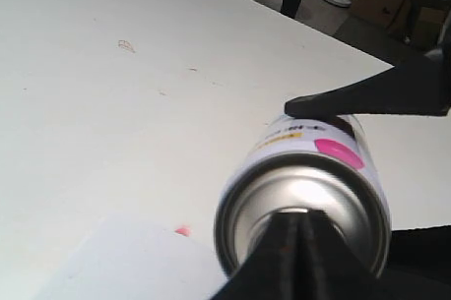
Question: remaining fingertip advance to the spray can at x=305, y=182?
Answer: 24 mm.

